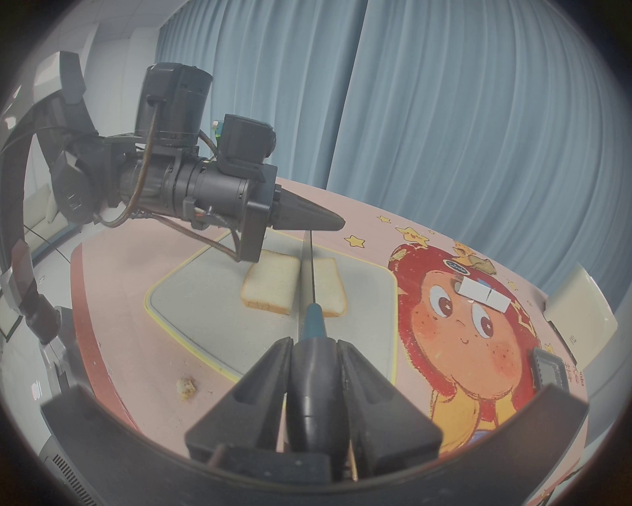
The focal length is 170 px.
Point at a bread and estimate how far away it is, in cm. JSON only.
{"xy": [271, 282], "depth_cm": 17.3}
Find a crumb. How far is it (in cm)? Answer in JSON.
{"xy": [185, 387], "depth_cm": 8.8}
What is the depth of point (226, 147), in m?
0.100
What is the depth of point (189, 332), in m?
0.123
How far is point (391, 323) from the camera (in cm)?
16.5
